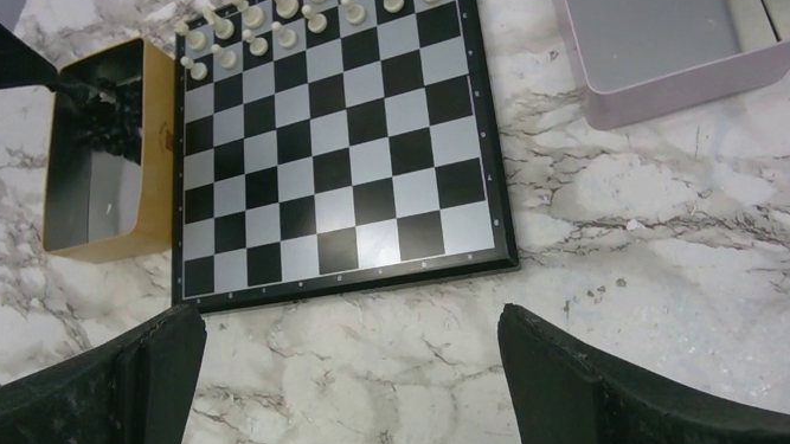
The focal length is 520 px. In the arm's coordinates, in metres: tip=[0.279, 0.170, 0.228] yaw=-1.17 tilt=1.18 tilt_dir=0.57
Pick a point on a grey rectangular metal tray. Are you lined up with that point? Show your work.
Grey rectangular metal tray: at (686, 33)
Where the gripper would land, going straight down: (482, 358)
Offset right in the image: about 0.147 m
Offset up in the image: about 0.200 m
Image right, in the arm's axes = (cos(yaw), sin(yaw)) = (cos(-1.17), sin(-1.17)) = (0.390, -0.921)
Image up, in the arm's axes = (-sin(yaw), cos(yaw)) = (0.921, 0.390)
Move = offset right * image right + offset up * image up = 0.147 * (0.390, -0.921) + 0.200 * (0.921, 0.390) = (0.242, -0.057) m
New position = tip + move = (0.279, 0.170) + (0.242, -0.057) = (0.521, 0.113) m
Distance to move = sqrt(0.242^2 + (-0.057)^2) = 0.249 m
Lined up (within 0.02 m)? 0.249 >= 0.02, so no
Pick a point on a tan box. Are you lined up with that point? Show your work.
Tan box: at (107, 200)
Where the gripper would land, going straight down: (482, 358)
Offset right in the image: about -0.352 m
Offset up in the image: about 0.160 m
Image right, in the arm's axes = (cos(yaw), sin(yaw)) = (cos(-1.17), sin(-1.17)) = (0.390, -0.921)
Image up, in the arm's axes = (-sin(yaw), cos(yaw)) = (0.921, 0.390)
Move = offset right * image right + offset up * image up = -0.352 * (0.390, -0.921) + 0.160 * (0.921, 0.390) = (0.010, 0.387) m
New position = tip + move = (0.279, 0.170) + (0.010, 0.387) = (0.289, 0.557) m
Distance to move = sqrt(0.010^2 + 0.387^2) = 0.387 m
Lined up (within 0.02 m)? 0.387 >= 0.02, so no
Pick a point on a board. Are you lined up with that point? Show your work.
Board: at (340, 179)
Where the gripper would land, going straight down: (482, 358)
Offset right in the image: about -0.094 m
Offset up in the image: about 0.133 m
Image right, in the arm's axes = (cos(yaw), sin(yaw)) = (cos(-1.17), sin(-1.17)) = (0.390, -0.921)
Image up, in the arm's axes = (-sin(yaw), cos(yaw)) = (0.921, 0.390)
Move = offset right * image right + offset up * image up = -0.094 * (0.390, -0.921) + 0.133 * (0.921, 0.390) = (0.086, 0.138) m
New position = tip + move = (0.279, 0.170) + (0.086, 0.138) = (0.365, 0.308) m
Distance to move = sqrt(0.086^2 + 0.138^2) = 0.163 m
Lined up (within 0.02 m)? 0.163 >= 0.02, so no
